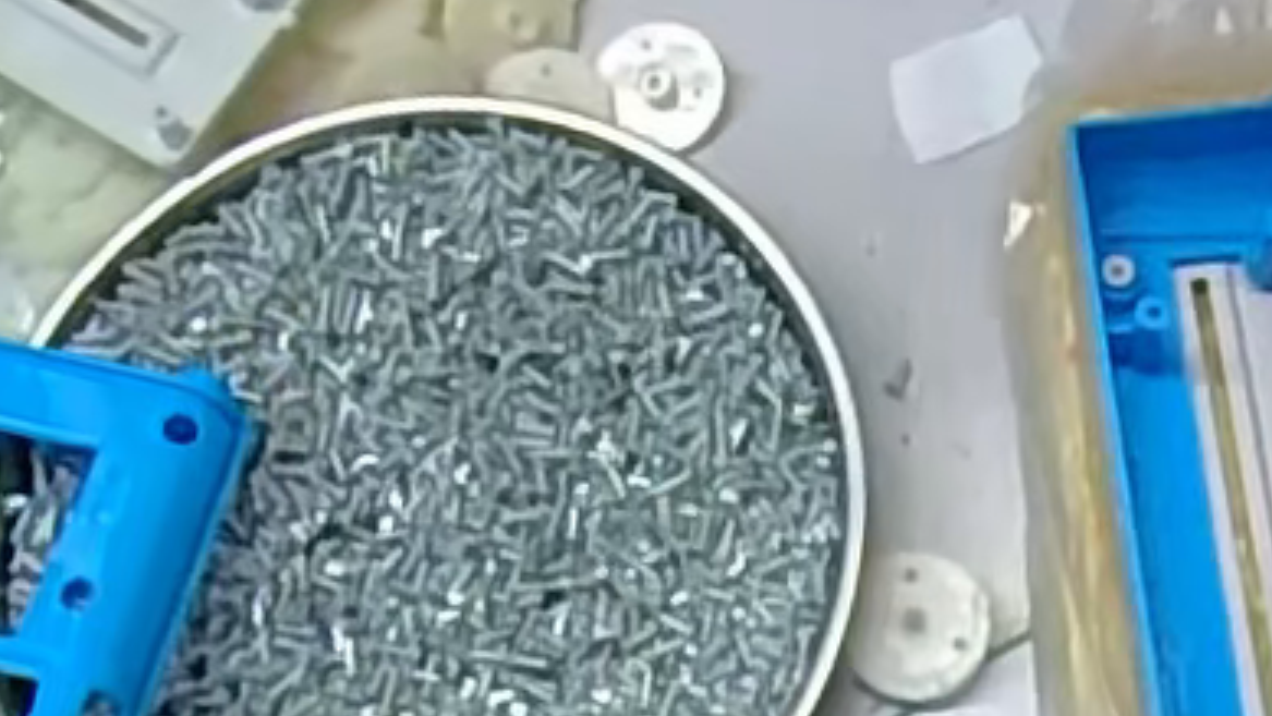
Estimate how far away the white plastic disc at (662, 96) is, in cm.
32.9
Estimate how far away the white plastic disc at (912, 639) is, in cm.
29.3
